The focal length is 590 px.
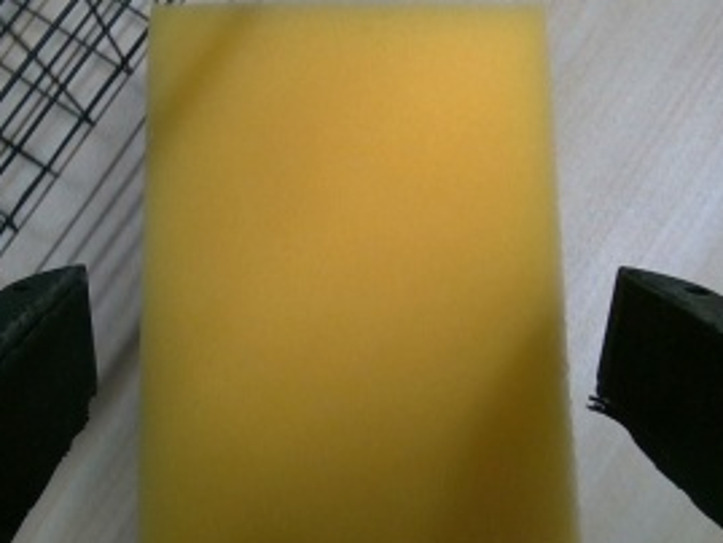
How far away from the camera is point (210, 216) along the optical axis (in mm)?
92

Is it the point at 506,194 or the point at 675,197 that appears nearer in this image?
the point at 506,194

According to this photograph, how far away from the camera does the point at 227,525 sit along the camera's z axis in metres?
0.088

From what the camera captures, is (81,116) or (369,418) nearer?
(369,418)

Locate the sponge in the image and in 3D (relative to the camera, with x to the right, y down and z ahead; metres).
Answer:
(358,294), at (-0.001, 0.004, 0.094)

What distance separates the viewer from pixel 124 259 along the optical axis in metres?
0.119

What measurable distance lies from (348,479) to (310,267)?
3.3 cm

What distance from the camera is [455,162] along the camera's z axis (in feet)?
0.319

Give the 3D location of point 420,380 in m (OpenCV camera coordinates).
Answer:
(0.009, 0.017, 0.094)

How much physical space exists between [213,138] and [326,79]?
0.021 meters

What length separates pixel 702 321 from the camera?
7.9cm

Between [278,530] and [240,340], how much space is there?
0.030 meters

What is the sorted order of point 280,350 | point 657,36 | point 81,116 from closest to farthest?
point 280,350
point 81,116
point 657,36

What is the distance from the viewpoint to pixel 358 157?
9.5 cm

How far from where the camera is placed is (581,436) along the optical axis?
13.0 centimetres

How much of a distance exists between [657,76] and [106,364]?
0.448 feet

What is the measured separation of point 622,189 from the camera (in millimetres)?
134

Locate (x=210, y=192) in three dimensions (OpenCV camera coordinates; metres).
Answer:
(-0.024, -0.013, 0.092)
